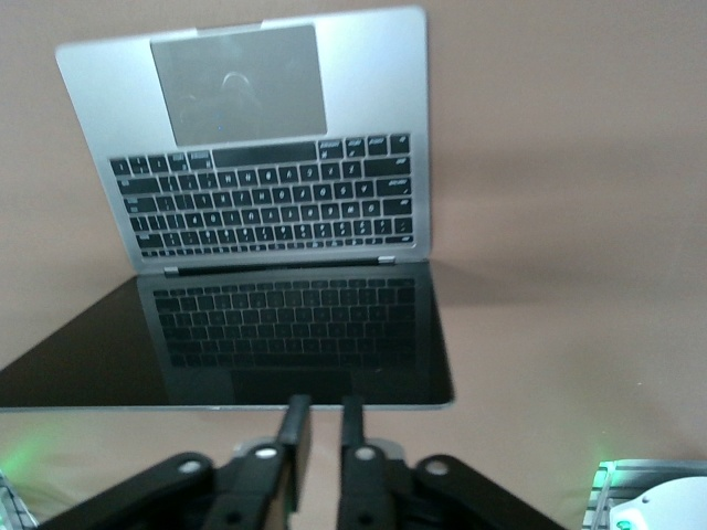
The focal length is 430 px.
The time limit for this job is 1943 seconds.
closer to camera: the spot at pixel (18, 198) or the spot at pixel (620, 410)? spot at pixel (18, 198)
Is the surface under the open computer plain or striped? Plain
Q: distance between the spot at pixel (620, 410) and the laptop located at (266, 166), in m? 0.470
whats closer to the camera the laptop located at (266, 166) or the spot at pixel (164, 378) spot at pixel (164, 378)
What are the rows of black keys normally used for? Typing
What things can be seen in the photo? An open laptop, black gripper fingers, a tabletop, and partly visible objects in the lower corners
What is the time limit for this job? The time limit is 1943 seconds.
